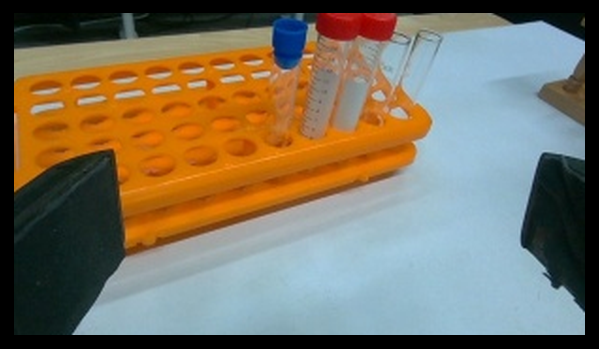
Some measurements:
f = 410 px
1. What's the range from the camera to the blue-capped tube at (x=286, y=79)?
about 7.9 inches
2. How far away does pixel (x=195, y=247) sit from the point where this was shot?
about 9.0 inches
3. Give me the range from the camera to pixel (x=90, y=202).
about 2.9 inches
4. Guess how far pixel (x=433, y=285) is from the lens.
about 9.2 inches
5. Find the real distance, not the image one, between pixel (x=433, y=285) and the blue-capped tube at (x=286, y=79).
about 5.5 inches
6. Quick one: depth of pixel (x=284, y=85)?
about 8.0 inches
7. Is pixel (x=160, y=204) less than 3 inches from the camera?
nope
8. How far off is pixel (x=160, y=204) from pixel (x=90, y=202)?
about 5.2 inches
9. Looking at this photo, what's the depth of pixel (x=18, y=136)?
about 8.0 inches
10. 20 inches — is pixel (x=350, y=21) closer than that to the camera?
yep
